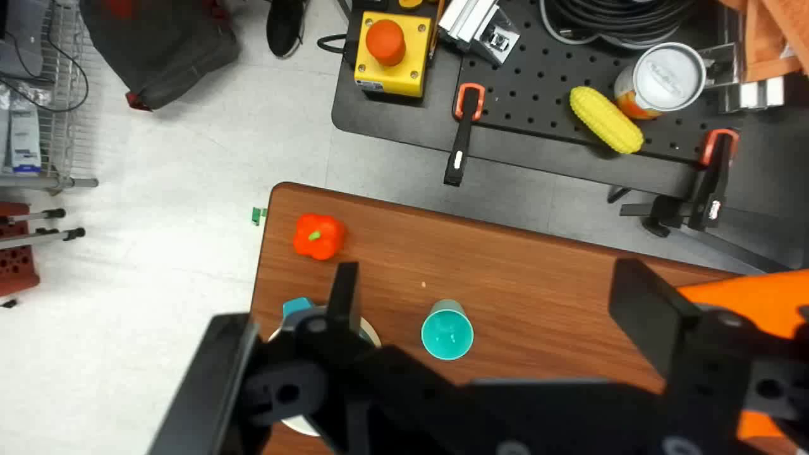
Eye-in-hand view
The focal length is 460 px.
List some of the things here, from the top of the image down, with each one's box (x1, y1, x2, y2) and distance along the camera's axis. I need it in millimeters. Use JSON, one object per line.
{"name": "black shoe", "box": [266, 0, 308, 58], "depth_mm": 1197}
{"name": "gray backpack", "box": [80, 0, 239, 111], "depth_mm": 1134}
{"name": "orange plastic object", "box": [366, 20, 406, 66], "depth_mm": 468}
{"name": "tin can", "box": [614, 42, 706, 119], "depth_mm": 457}
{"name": "black orange clamp", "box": [444, 83, 485, 186], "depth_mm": 524}
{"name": "yellow corn toy", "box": [570, 86, 644, 154], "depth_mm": 490}
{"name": "orange plastic object", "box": [700, 129, 739, 166], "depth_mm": 490}
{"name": "black orange clamp", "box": [620, 129, 739, 237], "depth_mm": 488}
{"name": "orange plastic object", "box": [293, 214, 346, 260], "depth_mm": 462}
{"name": "orange plastic object", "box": [678, 270, 809, 439], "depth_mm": 444}
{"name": "teal cup", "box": [421, 299, 473, 361], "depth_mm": 456}

